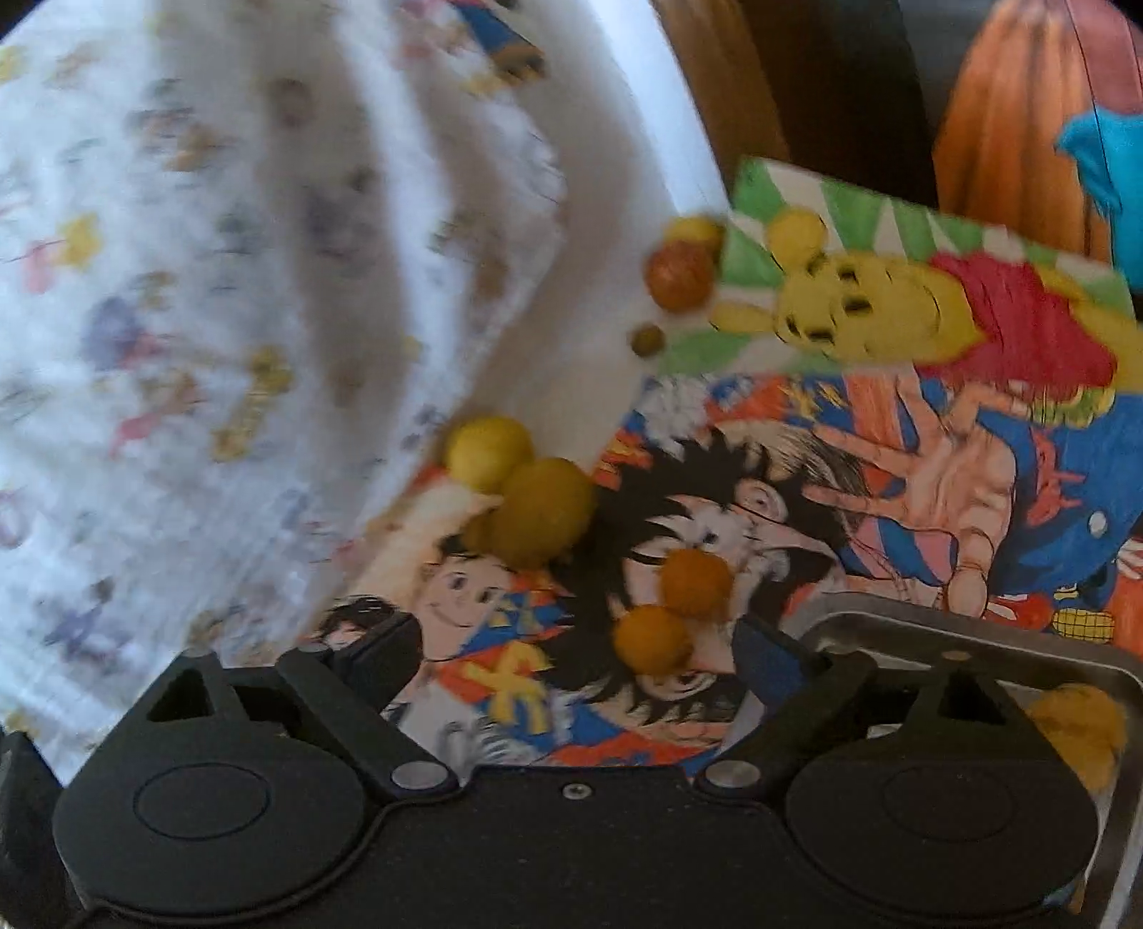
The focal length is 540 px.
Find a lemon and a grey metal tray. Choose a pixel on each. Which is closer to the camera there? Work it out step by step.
Lemon: pixel (486, 449), depth ≈ 35.2 cm
Grey metal tray: pixel (899, 633), depth ≈ 20.0 cm
Depths: 20.0 < 35.2
Closer: grey metal tray
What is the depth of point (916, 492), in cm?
24.0
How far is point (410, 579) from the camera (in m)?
0.362
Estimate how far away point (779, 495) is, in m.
0.287
